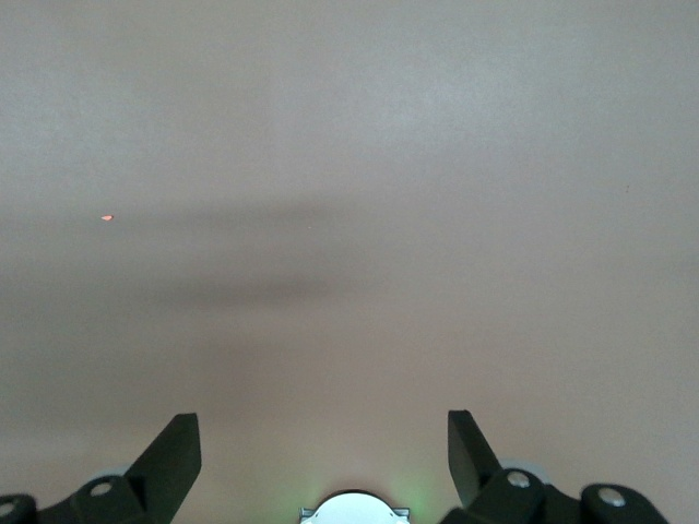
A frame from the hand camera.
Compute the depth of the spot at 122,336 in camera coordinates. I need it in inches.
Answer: 25.2 inches.
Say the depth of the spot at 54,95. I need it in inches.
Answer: 21.4 inches.
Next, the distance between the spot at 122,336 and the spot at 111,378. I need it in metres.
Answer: 0.078 metres.
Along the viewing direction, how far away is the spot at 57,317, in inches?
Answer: 24.9 inches.
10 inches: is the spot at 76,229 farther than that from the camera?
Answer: Yes.
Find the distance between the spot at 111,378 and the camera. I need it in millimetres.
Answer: 660 millimetres.
